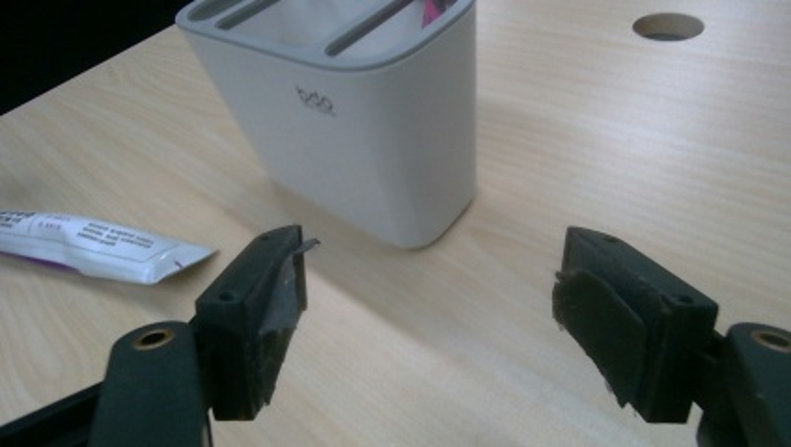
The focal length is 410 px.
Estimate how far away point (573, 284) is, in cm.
9.2
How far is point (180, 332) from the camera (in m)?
0.065
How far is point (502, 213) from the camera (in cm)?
23.1
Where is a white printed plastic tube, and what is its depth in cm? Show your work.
Pixel: (109, 250)
Endpoints: (96, 277), (107, 224)
Apparent span = √((107 - 96)² + (277 - 224)²) = 54 px
Actual span ≈ 3.3 cm
Distance = focal length · actual span / apparent span = 410 · 3.3 / 54 = 25.1 cm
